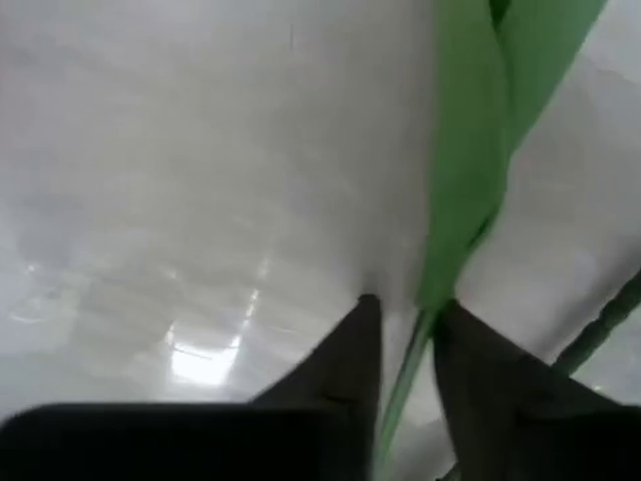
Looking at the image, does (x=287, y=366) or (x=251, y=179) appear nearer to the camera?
(x=251, y=179)

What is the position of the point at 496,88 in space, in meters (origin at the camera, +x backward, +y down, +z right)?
(-0.077, -0.028, 0.032)

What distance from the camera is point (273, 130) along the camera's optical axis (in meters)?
0.091

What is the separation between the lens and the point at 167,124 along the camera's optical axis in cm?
9.4

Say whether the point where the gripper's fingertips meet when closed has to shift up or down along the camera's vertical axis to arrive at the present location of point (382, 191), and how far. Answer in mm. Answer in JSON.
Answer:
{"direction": "up", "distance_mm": 30}

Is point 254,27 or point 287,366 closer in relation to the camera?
point 254,27

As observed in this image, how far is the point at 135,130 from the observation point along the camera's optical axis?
0.096m

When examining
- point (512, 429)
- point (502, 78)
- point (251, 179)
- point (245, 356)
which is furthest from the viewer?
point (245, 356)

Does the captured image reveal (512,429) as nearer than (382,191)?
Yes

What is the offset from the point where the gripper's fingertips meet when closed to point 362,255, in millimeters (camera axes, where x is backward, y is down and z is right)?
(6, -16, -12)

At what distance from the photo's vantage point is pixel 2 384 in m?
0.143

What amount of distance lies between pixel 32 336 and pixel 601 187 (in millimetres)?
152

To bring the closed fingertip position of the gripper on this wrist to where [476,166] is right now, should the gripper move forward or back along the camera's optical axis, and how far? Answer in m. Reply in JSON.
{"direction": "back", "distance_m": 0.023}

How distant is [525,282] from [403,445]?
0.221 ft

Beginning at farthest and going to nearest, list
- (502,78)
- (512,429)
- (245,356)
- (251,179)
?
(245,356) > (251,179) > (502,78) > (512,429)

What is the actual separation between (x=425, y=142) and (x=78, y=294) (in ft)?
0.321

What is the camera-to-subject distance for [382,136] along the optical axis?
0.088 m

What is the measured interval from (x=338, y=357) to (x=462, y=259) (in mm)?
41

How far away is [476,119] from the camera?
80 mm

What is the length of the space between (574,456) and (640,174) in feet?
0.222

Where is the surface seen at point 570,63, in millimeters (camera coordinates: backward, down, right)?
(-72, -32, 45)

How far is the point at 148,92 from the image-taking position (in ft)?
0.299

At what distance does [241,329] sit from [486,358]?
0.069m

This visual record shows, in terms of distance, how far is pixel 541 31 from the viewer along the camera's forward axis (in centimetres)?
7.2

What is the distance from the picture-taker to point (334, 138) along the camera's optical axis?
0.089 metres

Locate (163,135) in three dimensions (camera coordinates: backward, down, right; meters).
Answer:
(-0.095, -0.022, -0.033)

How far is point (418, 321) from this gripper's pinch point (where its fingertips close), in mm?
3
